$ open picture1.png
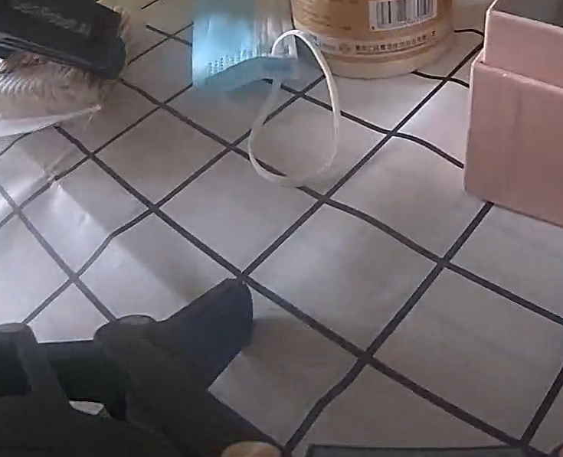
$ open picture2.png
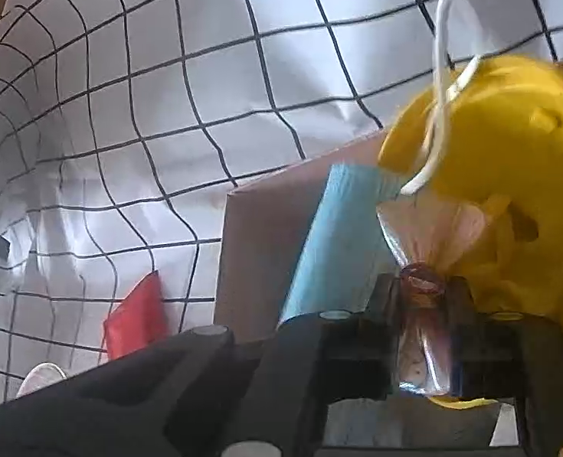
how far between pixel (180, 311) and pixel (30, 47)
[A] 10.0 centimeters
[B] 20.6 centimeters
B
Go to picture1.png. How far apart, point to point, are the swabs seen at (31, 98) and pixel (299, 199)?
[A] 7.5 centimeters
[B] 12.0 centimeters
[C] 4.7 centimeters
B
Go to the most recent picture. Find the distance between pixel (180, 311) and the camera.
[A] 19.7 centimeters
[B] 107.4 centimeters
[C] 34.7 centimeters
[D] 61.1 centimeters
C
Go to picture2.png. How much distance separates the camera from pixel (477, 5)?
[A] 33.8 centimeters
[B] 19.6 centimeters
B
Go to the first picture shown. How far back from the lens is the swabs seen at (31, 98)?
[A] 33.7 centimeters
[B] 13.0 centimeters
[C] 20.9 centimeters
C
